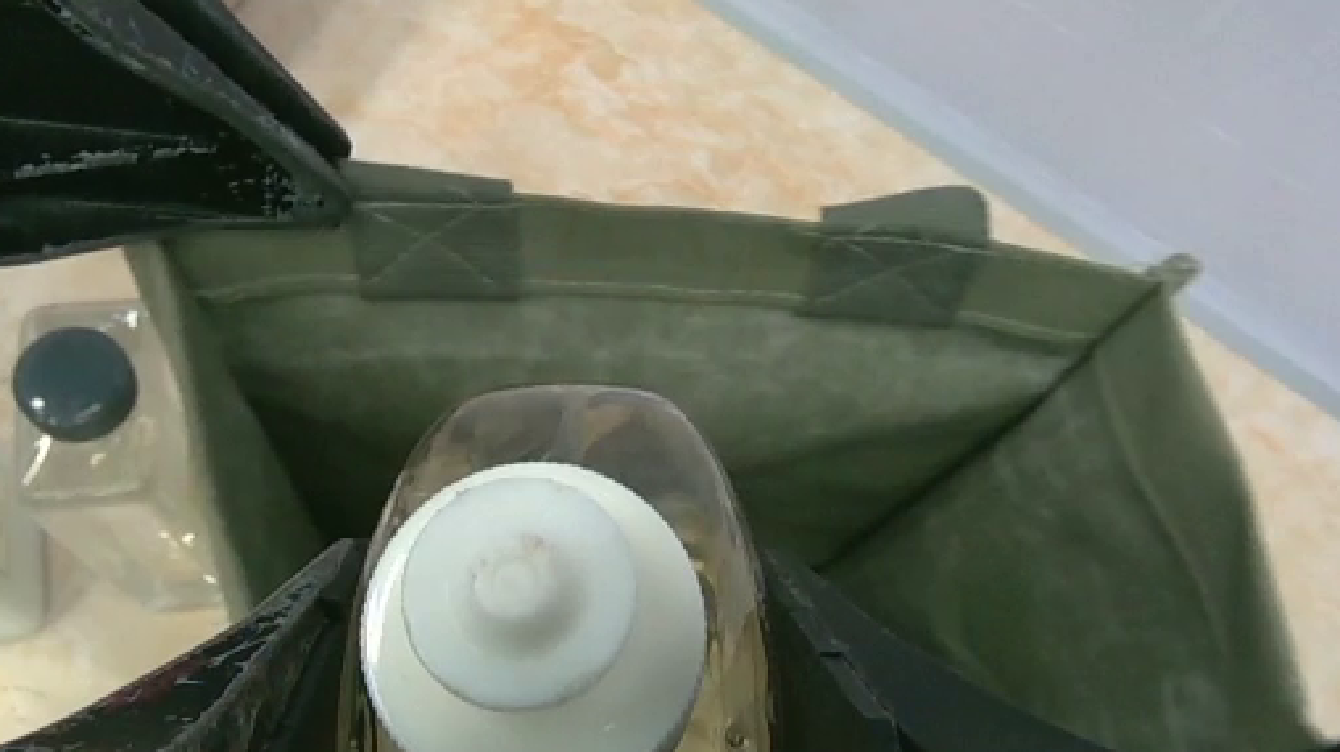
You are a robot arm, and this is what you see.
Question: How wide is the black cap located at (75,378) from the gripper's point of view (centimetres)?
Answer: 3.5 centimetres

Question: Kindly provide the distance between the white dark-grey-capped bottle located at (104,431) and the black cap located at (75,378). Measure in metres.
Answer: 0.019 metres

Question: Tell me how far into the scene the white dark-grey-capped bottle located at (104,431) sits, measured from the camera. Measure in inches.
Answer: 12.8 inches

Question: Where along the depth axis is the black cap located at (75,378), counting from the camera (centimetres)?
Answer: 32.1 centimetres

